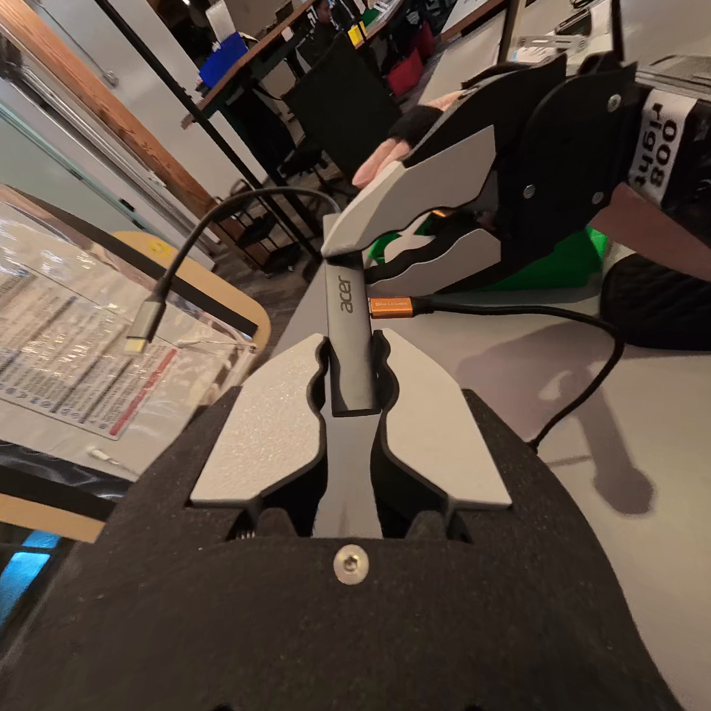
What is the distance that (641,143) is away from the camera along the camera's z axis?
0.132 m

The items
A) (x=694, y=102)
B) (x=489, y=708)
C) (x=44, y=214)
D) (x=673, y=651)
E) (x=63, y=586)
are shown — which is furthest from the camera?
(x=63, y=586)

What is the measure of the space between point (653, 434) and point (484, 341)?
0.185m

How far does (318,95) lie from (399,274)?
1.473 meters

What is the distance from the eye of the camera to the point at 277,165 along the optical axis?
254.7cm

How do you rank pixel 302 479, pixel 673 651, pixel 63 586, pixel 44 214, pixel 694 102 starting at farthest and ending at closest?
pixel 63 586 > pixel 44 214 > pixel 673 651 > pixel 694 102 > pixel 302 479

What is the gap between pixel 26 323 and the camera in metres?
0.315

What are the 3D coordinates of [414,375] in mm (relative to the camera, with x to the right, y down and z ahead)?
(20, 7, 100)

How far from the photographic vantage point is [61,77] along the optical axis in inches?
78.55

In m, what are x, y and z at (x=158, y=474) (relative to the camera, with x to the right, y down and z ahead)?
(-0.044, 0.027, 0.067)

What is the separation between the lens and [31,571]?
2.212 meters

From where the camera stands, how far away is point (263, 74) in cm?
194.4

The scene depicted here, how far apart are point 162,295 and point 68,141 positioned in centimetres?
443.8

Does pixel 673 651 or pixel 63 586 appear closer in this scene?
pixel 673 651

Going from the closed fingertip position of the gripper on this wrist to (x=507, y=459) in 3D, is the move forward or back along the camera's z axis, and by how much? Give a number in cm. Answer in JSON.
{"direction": "back", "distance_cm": 7.2}

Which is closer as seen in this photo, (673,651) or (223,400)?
(223,400)

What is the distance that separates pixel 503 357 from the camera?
370mm

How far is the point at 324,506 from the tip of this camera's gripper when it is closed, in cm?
31.7

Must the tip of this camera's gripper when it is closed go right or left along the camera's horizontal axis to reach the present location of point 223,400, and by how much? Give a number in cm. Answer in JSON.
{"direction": "left", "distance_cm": 3.8}

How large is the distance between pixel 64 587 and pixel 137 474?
2557 millimetres

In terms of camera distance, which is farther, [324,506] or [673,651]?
[324,506]

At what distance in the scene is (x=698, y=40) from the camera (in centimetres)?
53.1

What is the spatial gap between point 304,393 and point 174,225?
473.3 cm

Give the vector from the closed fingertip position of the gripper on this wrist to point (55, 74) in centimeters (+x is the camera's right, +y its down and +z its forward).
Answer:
(-200.3, -186.7, 185.1)

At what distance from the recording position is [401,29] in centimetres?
366.6

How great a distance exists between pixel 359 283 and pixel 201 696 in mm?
141

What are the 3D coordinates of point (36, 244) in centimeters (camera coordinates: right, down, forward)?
(-35.1, -12.2, 32.7)
